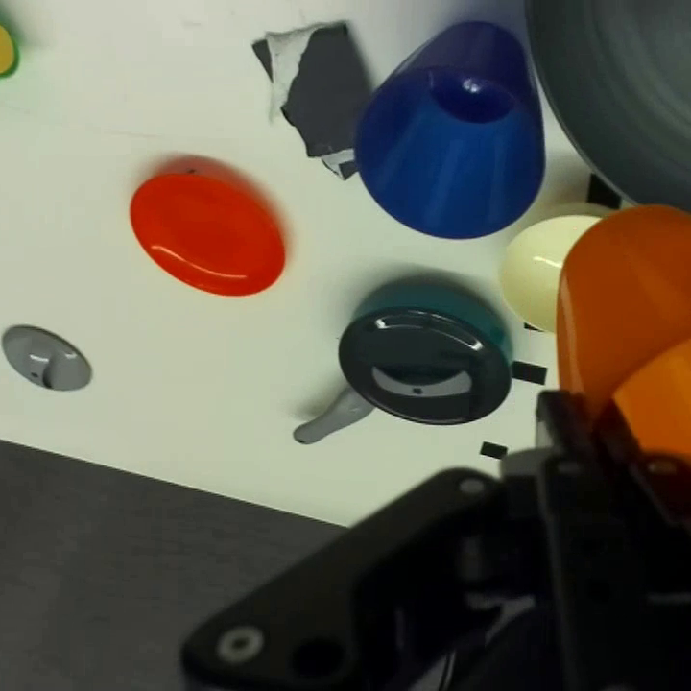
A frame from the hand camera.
**Tell me if the red dish located at [207, 229] would slide into a 4.7 centimeters opening without touching the sides.**
no

**How much distance separates the camera from the pan located at [425, 354]?**
43.8 centimeters

